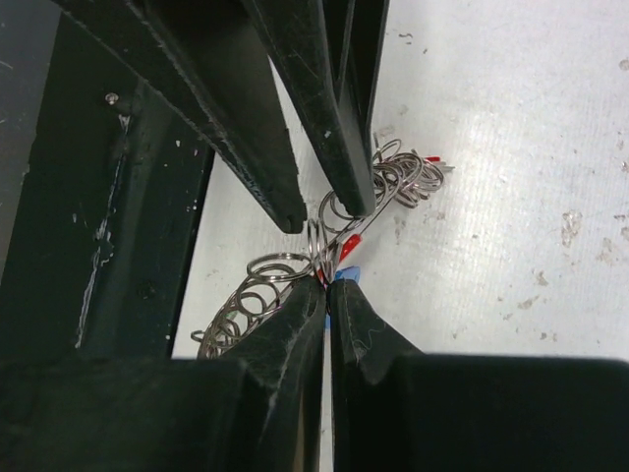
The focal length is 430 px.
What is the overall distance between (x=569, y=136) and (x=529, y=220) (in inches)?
2.19

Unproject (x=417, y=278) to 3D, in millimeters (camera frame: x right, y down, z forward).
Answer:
(63, 26, 257)

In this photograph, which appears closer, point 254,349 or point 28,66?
point 254,349

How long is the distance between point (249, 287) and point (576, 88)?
23.3 cm

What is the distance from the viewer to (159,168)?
0.964 ft

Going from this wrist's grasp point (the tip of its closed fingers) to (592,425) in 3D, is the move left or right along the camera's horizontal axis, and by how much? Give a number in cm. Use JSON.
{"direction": "right", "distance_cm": 1.6}

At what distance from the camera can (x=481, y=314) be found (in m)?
0.25

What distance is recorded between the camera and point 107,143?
0.986 ft

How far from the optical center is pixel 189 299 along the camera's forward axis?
285 mm

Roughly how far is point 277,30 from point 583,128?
0.731 feet

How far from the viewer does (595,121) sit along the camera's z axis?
24.1 centimetres

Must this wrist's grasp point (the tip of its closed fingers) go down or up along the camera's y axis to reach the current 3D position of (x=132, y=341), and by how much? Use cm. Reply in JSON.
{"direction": "down", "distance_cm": 5.3}

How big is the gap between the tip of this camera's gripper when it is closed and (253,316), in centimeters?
13.3

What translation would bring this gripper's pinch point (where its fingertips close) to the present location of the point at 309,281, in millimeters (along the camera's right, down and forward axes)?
(-6, -3, -13)

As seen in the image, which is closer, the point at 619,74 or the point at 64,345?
the point at 619,74

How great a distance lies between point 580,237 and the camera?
24.0 centimetres

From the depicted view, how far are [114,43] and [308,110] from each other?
0.162 ft

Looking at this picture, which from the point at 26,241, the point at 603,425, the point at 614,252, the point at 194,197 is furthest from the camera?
the point at 26,241

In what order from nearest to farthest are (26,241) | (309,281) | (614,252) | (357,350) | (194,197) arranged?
(357,350) < (309,281) < (614,252) < (194,197) < (26,241)

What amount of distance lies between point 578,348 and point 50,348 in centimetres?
34.0

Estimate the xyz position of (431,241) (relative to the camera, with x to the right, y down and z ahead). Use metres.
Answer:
(0.071, 0.003, 0.256)

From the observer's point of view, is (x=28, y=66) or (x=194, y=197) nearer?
(x=194, y=197)

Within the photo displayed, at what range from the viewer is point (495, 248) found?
0.817 feet

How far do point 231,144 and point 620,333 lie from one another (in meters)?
0.24

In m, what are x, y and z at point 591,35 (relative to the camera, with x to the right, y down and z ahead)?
(0.166, -0.120, 0.244)

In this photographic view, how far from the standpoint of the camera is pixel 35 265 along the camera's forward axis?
0.31m

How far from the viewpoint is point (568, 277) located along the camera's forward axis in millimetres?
240
